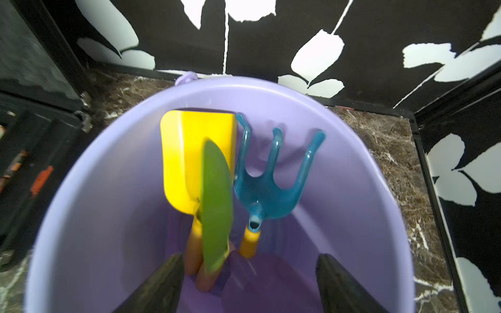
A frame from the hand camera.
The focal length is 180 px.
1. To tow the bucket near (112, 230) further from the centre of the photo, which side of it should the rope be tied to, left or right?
left
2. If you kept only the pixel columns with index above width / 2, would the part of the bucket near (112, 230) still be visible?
no
